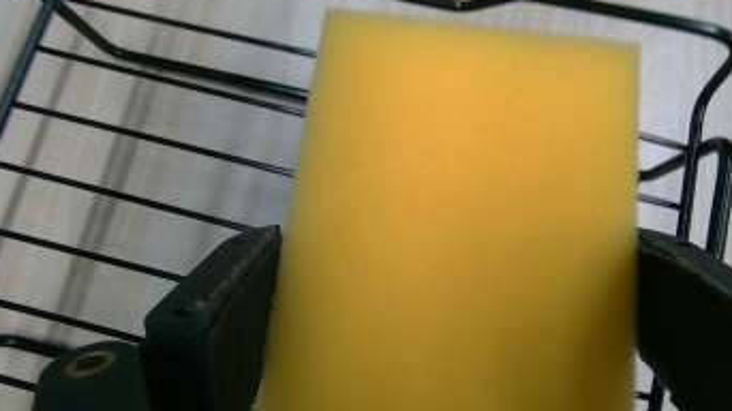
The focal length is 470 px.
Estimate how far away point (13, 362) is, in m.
0.15
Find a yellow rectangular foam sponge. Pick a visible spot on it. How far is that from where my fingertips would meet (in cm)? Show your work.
Where the fingertips would meet: at (450, 255), depth ≈ 11.4 cm
Yellow rectangular foam sponge: at (461, 257), depth ≈ 9.5 cm
Ahead = object depth − fingertip depth = 9.5 − 11.4 = -1.9 cm
Right of the fingertips ≈ 0.1 cm
Down from the fingertips ≈ -0.1 cm
Straight-line distance = √(ahead² + right² + down²) = √((-1.9)² + 0.1² + (-0.1)²) = 1.9 cm
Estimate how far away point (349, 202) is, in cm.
9.6
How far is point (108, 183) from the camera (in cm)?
15.6
